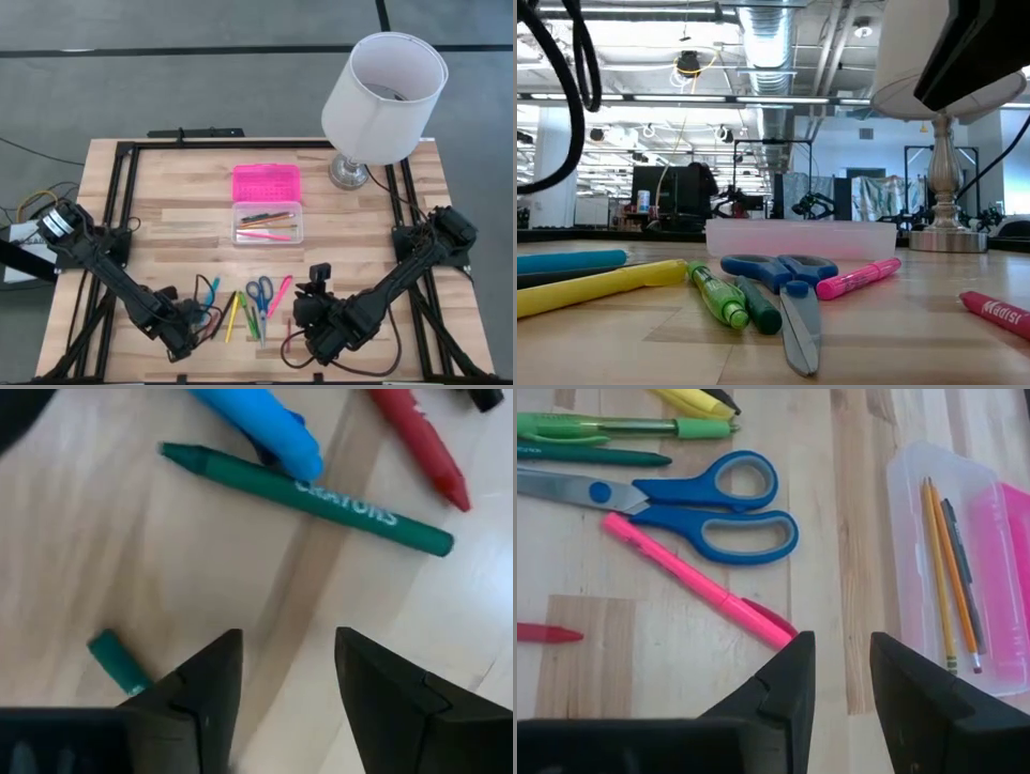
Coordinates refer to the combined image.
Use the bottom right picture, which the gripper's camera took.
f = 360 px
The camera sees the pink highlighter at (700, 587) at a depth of 207 millimetres.
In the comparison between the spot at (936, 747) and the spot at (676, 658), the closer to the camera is the spot at (936, 747).
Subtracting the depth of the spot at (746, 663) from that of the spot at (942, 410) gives 174 millimetres.
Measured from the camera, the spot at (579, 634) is 179 millimetres away.
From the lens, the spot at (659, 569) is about 205 millimetres away.
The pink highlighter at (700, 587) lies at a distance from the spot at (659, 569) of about 24 millimetres.
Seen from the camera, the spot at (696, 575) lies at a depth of 207 millimetres.
